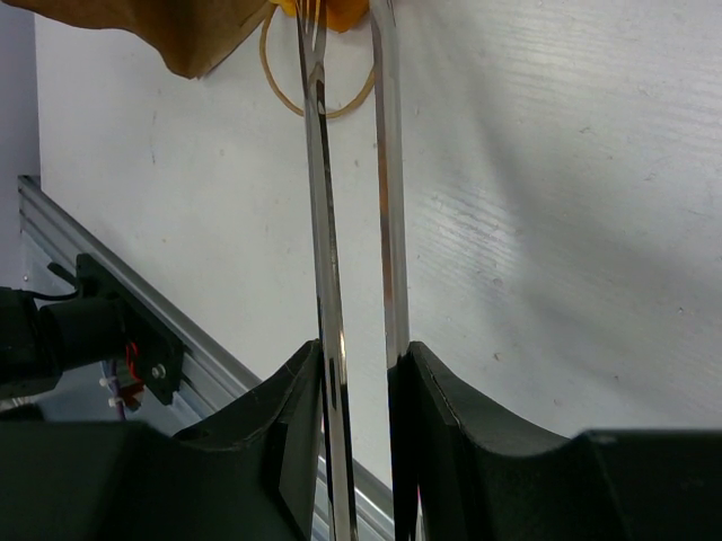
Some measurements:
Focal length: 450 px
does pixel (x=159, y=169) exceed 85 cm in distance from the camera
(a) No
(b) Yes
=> (a) No
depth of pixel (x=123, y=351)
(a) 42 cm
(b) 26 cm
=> (a) 42 cm
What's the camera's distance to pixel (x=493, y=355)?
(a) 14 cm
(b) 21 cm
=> (b) 21 cm
